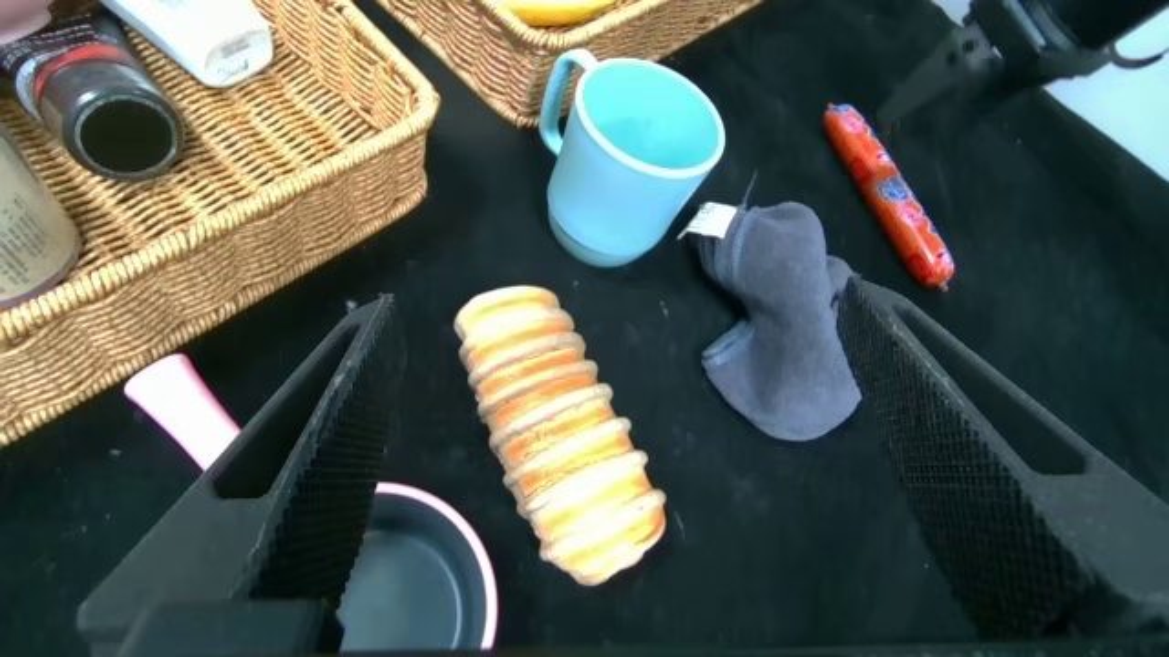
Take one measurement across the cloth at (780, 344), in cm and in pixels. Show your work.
True size: about 13.9 cm
Edge pixels: (761, 206), (794, 440)
Size in pixels = sqrt((794 - 761)^2 + (440 - 206)^2) = 236 px
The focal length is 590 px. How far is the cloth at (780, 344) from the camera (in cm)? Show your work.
Distance from the camera = focal length * true size / size in pixels = 590 * 13.9 / 236 = 34.8 cm
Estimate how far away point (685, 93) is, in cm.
31.4
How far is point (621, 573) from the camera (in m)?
0.275
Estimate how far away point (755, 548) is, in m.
0.298
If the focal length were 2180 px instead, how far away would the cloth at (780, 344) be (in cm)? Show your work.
Distance from the camera = focal length * true size / size in pixels = 2180 * 13.9 / 236 = 128.4 cm
